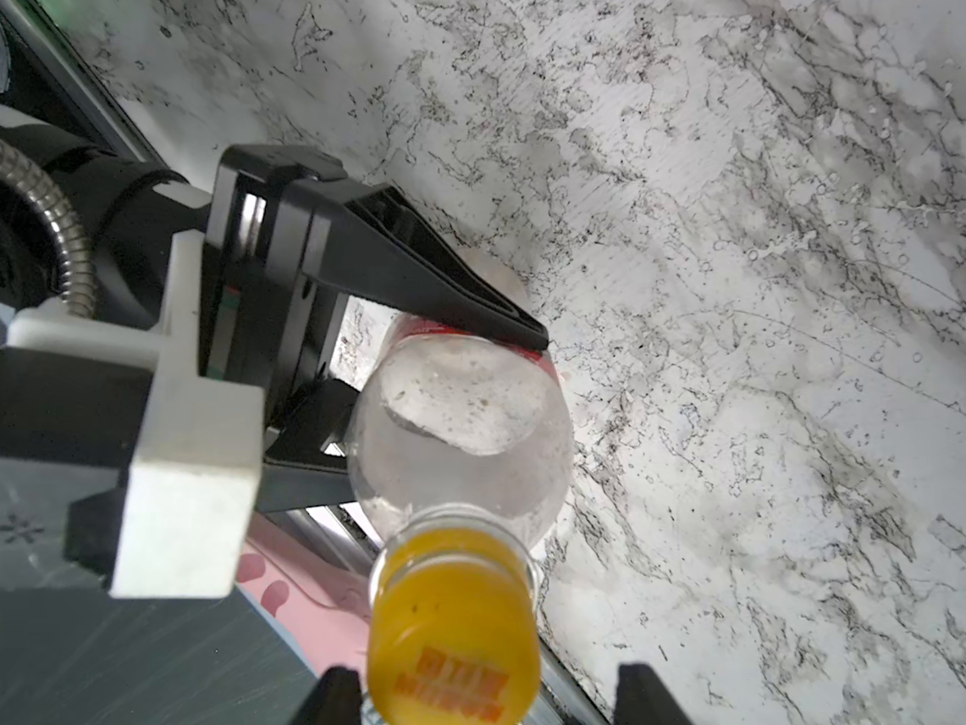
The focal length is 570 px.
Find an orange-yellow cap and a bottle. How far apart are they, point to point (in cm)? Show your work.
Orange-yellow cap: pixel (451, 617), depth ≈ 8.6 cm
Bottle: pixel (457, 680), depth ≈ 8.7 cm
Gap in the image plane ≈ 0.9 cm
Depth gap = 8.7 − 8.6 = 0.1 cm
Straight-line distance = √(gap in the image plane² + depth gap²) = √(0.9² + 0.1²) = 0.9 cm
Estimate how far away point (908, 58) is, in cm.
29.1
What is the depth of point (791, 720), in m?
0.367
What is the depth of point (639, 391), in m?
0.327
